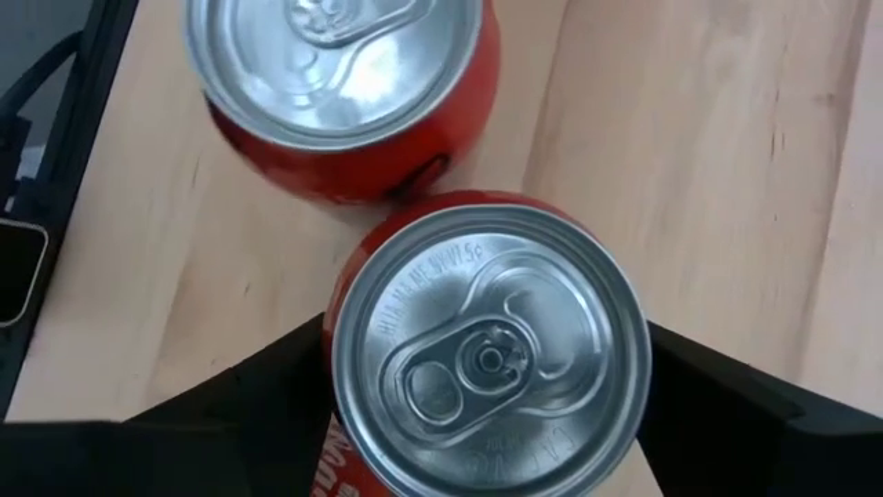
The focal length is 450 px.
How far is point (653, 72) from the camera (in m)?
0.21
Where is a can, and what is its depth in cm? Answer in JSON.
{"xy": [351, 82], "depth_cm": 8.0}
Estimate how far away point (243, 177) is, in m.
0.20
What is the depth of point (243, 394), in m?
0.07
